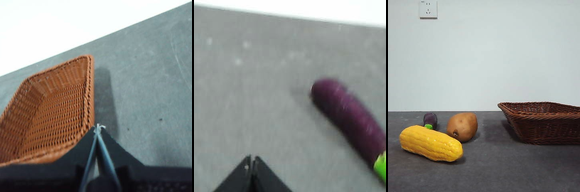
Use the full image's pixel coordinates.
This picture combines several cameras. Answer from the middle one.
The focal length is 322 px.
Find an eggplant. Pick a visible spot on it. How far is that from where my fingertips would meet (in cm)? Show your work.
Where the fingertips would meet: at (251, 167), depth: about 13.3 cm
Eggplant: at (357, 129), depth: about 35.7 cm
Ahead = object depth - fingertip depth = 35.7 - 13.3 = 22.4 cm
Right of the fingertips: about 11.6 cm
Down from the fingertips: about 0.4 cm
Distance = sqrt(ahead^2 + right^2 + down^2) = sqrt(22.4^2 + 11.6^2 + 0.4^2) = 25.2 cm
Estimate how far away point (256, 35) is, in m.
0.621
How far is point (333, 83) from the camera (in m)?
0.416
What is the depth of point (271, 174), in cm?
11.0
